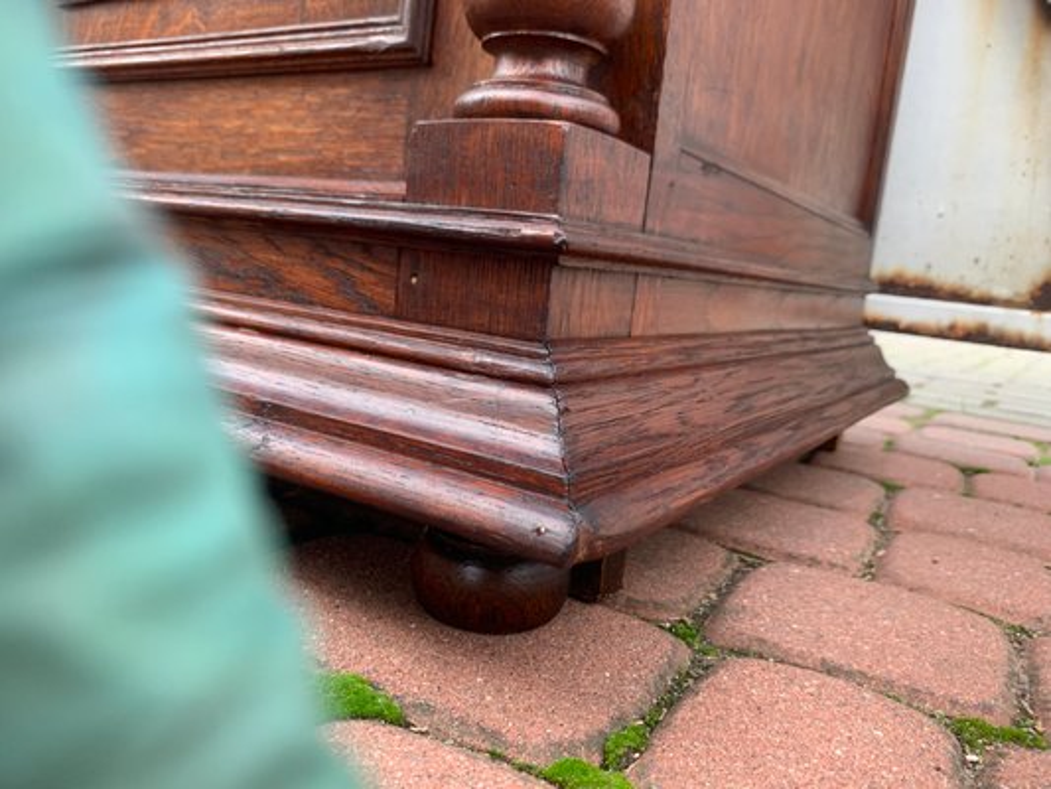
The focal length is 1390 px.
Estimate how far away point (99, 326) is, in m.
0.297
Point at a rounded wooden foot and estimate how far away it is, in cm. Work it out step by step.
Position in the image: (484, 586)
Edge pixels: (413, 569), (560, 604)
Size in pixels = √((560 − 413)² + (604 − 569)²) = 151 px
Physical size ≈ 6.9 cm
Depth = focal length × physical size ÷ size in pixels = 1390 × 6.9 ÷ 151 = 63.5 cm
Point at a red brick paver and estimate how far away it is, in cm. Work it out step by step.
Position in the image: (482, 669)
Edge pixels: (300, 594), (647, 705)
Size in pixels = √((647 − 300)² + (705 − 594)²) = 364 px
Physical size ≈ 16.2 cm
Depth = focal length × physical size ÷ size in pixels = 1390 × 16.2 ÷ 364 = 61.9 cm
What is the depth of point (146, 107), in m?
0.892
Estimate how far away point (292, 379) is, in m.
0.673
